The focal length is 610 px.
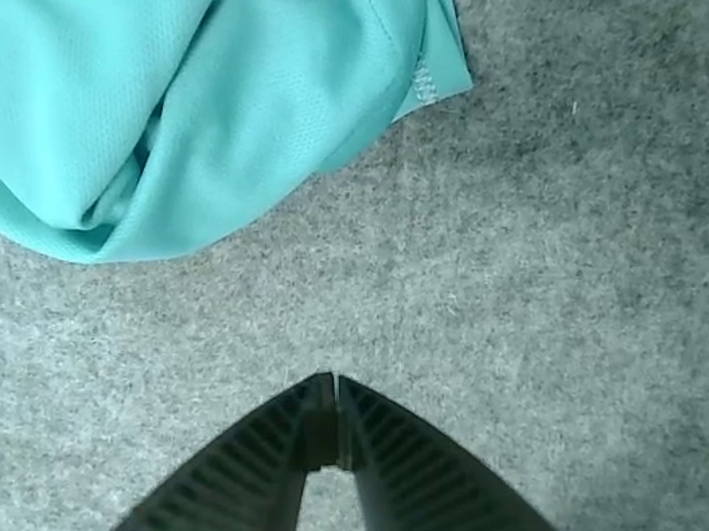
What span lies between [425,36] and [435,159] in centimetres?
3.9

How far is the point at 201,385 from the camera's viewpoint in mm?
235

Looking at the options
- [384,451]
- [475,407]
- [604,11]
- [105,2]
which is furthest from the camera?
[475,407]

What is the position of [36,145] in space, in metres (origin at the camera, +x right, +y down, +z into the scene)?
(-0.083, -0.031, 0.163)

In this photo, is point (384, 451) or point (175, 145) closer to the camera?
point (384, 451)

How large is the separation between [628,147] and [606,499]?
131mm

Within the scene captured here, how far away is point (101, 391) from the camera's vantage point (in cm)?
24.0

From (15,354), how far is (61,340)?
20mm

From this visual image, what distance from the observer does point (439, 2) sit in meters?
0.188

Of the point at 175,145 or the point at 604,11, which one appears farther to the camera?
the point at 604,11

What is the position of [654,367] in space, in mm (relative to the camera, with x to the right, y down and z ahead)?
(108, 37, 216)

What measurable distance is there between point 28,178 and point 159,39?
0.052 meters

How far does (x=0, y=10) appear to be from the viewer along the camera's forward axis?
0.158m

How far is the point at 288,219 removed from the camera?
0.711 feet

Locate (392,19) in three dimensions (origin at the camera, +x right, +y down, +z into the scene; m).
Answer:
(0.011, -0.071, 0.178)

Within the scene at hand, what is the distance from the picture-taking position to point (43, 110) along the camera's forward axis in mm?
160

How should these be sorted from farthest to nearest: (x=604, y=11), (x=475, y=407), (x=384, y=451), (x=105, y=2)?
1. (x=475, y=407)
2. (x=604, y=11)
3. (x=105, y=2)
4. (x=384, y=451)

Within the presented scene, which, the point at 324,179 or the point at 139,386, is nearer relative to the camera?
the point at 324,179

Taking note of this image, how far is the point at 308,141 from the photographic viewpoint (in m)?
0.180

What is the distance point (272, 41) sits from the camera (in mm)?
171

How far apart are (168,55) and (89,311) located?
11.5cm

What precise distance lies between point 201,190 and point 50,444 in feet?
0.461

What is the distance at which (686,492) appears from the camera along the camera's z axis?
0.738 feet
